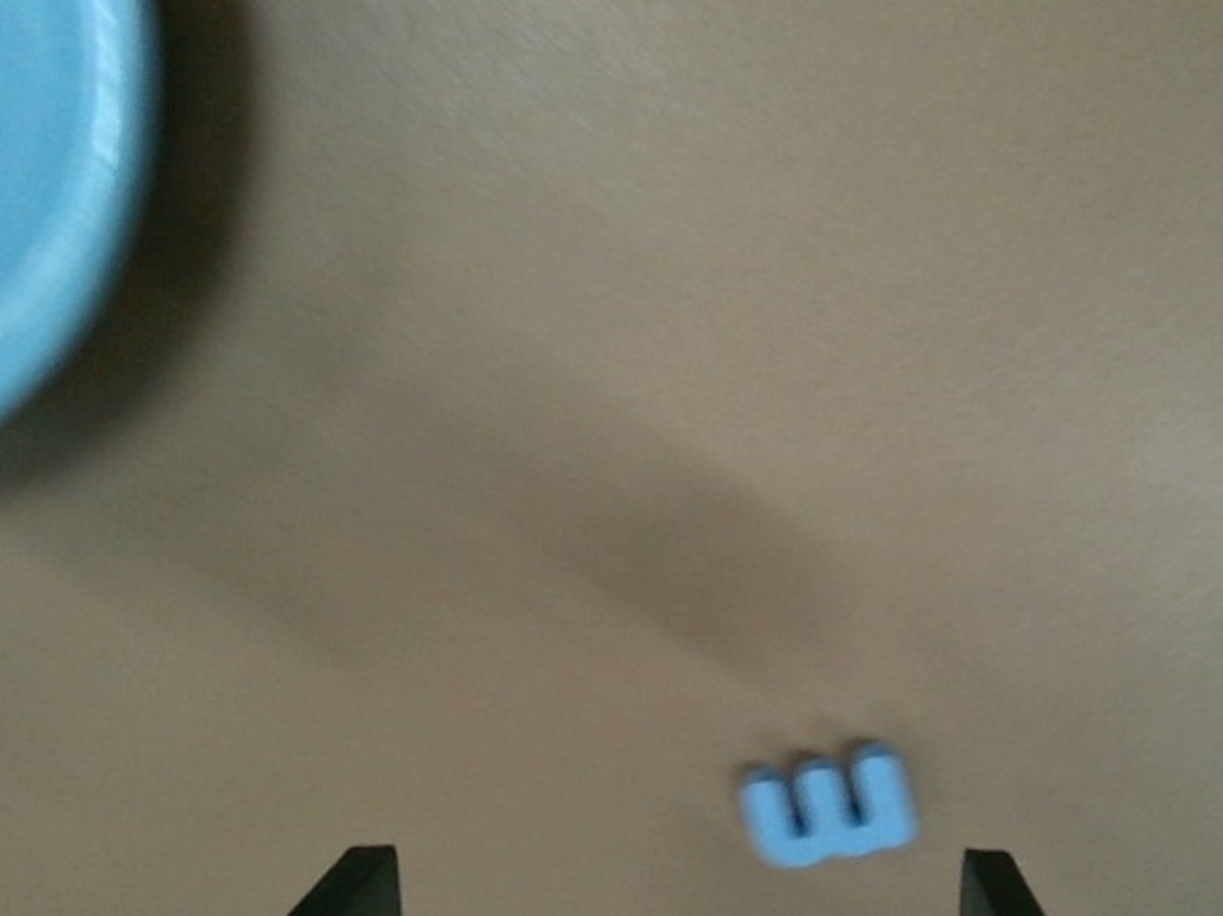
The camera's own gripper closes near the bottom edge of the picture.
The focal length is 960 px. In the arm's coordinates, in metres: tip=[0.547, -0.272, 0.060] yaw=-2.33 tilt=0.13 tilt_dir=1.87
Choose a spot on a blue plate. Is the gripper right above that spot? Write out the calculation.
Blue plate: pixel (52, 55)
Where the gripper would land: (714, 747)
Error right in the picture ≈ -0.134 m
Error up in the picture ≈ 0.157 m
Picture right, in the arm's axes = (cos(yaw), sin(yaw)) = (cos(-2.33), sin(-2.33)) = (-0.688, -0.725)
Picture up, in the arm's axes = (-sin(yaw), cos(yaw)) = (0.725, -0.688)
Move = error right * picture right + error up * picture up = -0.134 * (-0.688, -0.725) + 0.157 * (0.725, -0.688) = (0.206, -0.011) m
Target = tip + move = (0.547, -0.272) + (0.206, -0.011) = (0.753, -0.283) m
Distance to move = sqrt(0.206^2 + (-0.011)^2) = 0.206 m
Lined up (within 0.02 m)? 0.206 >= 0.02, so no
